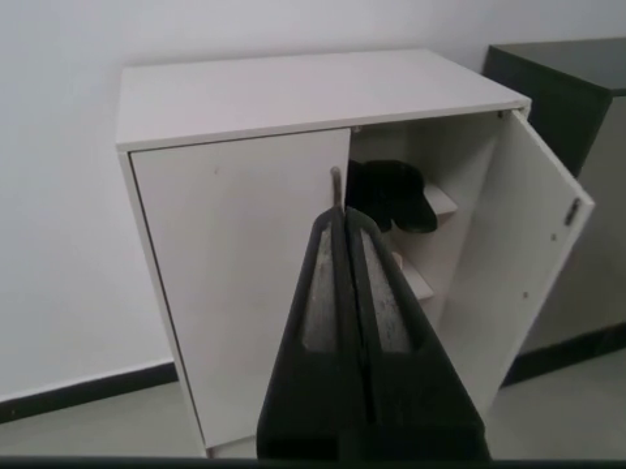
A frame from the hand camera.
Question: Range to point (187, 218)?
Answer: 43.9 cm.

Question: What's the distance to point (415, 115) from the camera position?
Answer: 45.5 cm.

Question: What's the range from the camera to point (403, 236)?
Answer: 84.1 cm.

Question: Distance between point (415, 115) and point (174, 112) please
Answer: 24.9 cm.

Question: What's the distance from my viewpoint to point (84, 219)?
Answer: 67.2 cm.

